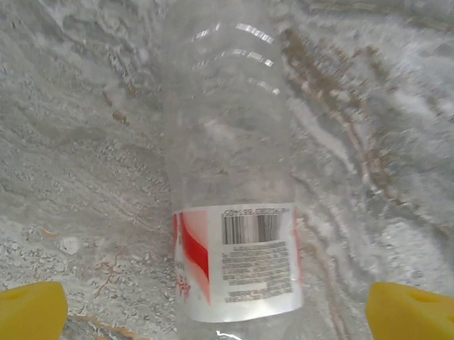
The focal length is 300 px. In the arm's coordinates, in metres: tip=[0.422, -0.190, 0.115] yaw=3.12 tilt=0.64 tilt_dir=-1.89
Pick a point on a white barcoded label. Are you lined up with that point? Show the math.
White barcoded label: at (237, 267)
Spot straight below the gripper: (197, 282)
Gap right in the picture ~ 0.016 m
Gap up in the picture ~ 0.006 m
Picture right, in the arm's axes = (cos(yaw), sin(yaw)) = (cos(3.12), sin(3.12)) = (-1.000, 0.022)
Picture up, in the arm's axes = (-sin(yaw), cos(yaw)) = (-0.022, -1.000)
Move = gap right * picture right + gap up * picture up = 0.016 * (-1.000, 0.022) + 0.006 * (-0.022, -1.000) = (-0.016, -0.006) m
Goal = tip + move = (0.422, -0.190) + (-0.016, -0.006) = (0.406, -0.196) m
Distance to move = sqrt((-0.016)**2 + (-0.006)**2) = 0.017 m
Lined up (within 0.02 m)? 0.017 < 0.02, so yes
